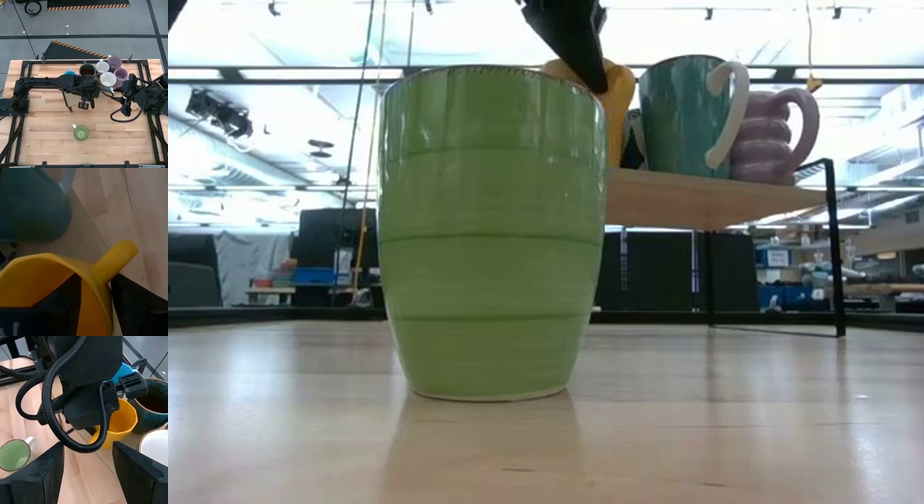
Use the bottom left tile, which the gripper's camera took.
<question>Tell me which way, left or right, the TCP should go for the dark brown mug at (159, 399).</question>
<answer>Going by the photo, right.</answer>
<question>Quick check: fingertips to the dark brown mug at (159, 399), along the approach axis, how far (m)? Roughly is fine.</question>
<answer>About 0.25 m, forward only.</answer>
